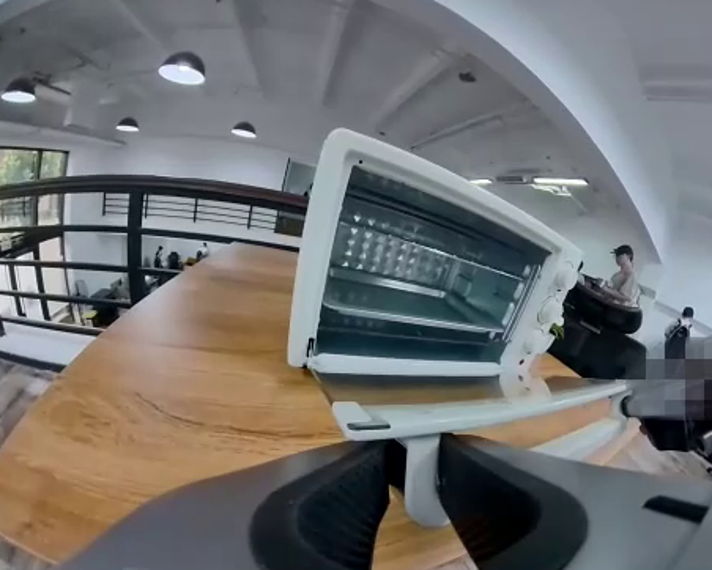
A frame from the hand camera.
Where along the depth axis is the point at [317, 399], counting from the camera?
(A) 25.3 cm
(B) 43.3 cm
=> (A)
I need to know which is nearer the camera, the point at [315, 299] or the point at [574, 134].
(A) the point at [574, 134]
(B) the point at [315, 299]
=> (B)
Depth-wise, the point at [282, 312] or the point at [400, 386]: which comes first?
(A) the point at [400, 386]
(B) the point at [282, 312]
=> (A)
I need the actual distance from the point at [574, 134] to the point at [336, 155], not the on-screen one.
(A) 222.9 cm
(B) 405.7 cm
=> (A)
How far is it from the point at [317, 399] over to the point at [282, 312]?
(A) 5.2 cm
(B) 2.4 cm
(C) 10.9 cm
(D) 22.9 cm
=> (D)
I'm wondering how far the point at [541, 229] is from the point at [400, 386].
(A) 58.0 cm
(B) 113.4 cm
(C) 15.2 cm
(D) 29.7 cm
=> (D)
